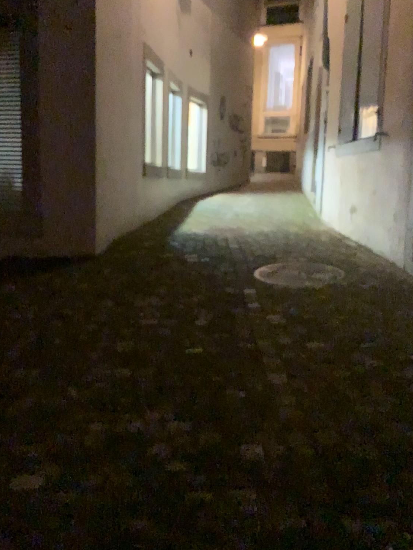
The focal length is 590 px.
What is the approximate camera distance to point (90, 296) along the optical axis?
4.08 meters

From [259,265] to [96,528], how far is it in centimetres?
327

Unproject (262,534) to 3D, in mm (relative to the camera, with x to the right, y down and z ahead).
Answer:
(163, 754, 1730)

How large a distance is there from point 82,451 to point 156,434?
287 millimetres

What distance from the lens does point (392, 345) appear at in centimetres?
311

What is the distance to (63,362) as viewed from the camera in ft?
9.73

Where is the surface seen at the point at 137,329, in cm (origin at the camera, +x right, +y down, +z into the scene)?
(-39, 31, 343)

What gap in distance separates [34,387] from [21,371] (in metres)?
0.23

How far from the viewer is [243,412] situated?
244cm

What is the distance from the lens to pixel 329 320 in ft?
11.5

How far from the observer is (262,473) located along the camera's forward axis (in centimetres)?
202

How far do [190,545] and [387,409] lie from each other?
1118 mm

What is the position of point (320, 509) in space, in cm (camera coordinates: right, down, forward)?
(35, 72, 183)

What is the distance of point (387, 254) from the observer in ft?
16.2

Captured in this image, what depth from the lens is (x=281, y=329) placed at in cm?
338

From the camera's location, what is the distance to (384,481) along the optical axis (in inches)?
77.1

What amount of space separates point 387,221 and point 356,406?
2818 millimetres
